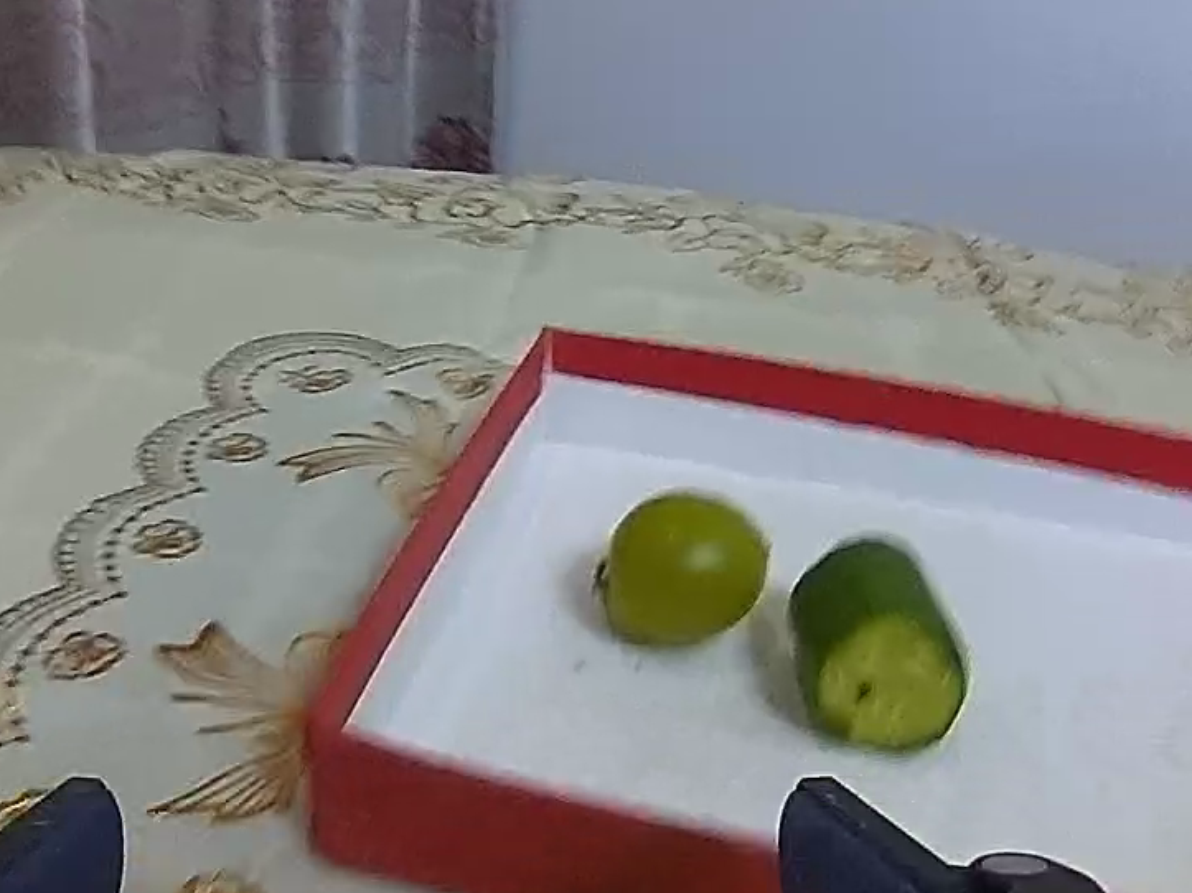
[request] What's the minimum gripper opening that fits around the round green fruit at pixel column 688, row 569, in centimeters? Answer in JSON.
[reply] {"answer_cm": 3.7}
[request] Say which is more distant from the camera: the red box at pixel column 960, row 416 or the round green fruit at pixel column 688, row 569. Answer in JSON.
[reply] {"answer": "red box"}
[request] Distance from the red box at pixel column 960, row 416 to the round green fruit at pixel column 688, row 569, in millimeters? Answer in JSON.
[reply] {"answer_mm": 123}
